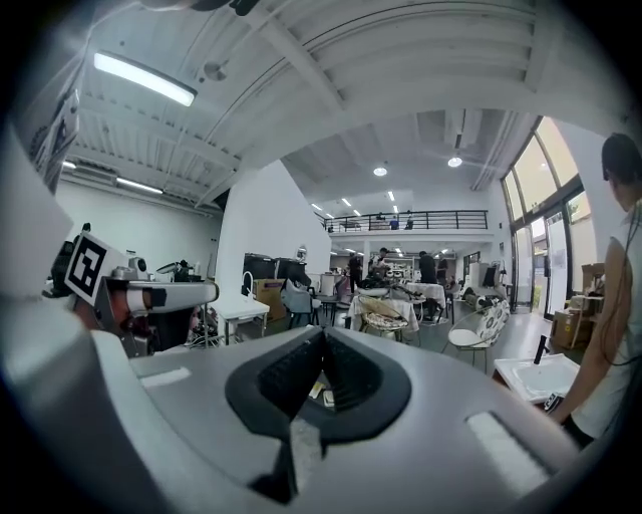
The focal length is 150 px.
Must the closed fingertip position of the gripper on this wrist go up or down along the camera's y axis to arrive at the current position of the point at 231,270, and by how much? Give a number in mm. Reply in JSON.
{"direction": "down", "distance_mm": 179}

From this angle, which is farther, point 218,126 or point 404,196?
point 404,196

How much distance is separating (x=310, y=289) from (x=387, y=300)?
1.319 meters

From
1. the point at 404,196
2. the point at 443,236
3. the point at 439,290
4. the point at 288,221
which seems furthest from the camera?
the point at 404,196

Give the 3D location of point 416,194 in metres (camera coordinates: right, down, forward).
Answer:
(4.104, -2.647, 5.960)

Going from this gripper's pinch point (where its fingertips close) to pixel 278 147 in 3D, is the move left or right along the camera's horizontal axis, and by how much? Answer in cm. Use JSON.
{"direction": "left", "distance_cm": 59.1}

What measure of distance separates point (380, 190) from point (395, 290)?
249.01 inches

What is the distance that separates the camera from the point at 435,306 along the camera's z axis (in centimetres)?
274.0

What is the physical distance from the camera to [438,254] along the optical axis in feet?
19.536

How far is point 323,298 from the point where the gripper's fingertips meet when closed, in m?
2.560

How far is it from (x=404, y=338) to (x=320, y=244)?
384.0cm

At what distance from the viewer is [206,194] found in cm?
292.0

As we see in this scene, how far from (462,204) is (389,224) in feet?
10.911

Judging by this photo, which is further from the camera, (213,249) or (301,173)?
(301,173)

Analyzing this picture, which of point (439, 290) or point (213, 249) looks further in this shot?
point (213, 249)

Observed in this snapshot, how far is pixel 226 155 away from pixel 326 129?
174.2 centimetres

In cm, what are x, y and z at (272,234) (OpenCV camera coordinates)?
(-115.8, -41.7, 322.3)

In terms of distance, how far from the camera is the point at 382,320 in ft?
4.667

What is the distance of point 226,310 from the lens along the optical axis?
117.9 cm

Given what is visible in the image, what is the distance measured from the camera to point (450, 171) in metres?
4.869

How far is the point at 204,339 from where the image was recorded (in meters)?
1.521

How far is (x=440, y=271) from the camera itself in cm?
417.6

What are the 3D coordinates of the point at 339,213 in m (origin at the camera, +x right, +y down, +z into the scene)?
(0.832, -2.299, 8.535)

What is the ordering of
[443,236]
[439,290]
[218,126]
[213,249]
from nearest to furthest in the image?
[218,126] < [439,290] < [213,249] < [443,236]

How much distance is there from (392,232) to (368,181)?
275.3 centimetres

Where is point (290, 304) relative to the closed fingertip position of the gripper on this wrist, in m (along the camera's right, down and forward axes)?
(-0.450, 0.624, 1.814)

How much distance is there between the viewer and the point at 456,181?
4.910 metres
